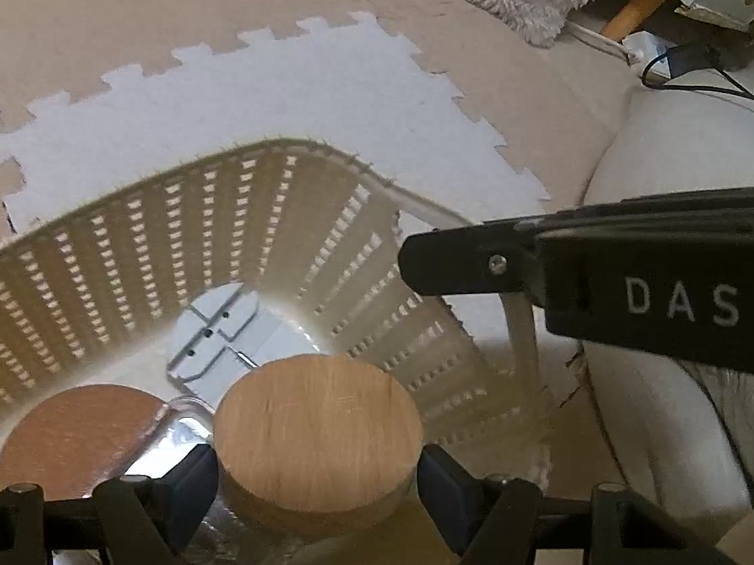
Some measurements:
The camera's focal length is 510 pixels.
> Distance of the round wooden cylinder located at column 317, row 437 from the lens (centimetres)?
Looking through the camera, the round wooden cylinder located at column 317, row 437 is about 13.7 centimetres away.
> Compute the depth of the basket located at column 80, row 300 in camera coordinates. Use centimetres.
Measured from the camera, the basket located at column 80, row 300 is 15.5 centimetres away.
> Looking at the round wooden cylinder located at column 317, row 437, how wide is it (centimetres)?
The physical width of the round wooden cylinder located at column 317, row 437 comes out to 5.7 centimetres.
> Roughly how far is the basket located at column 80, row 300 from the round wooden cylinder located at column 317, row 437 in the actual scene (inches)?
The estimated distance from the round wooden cylinder located at column 317, row 437 to the basket located at column 80, row 300 is 3.5 inches.
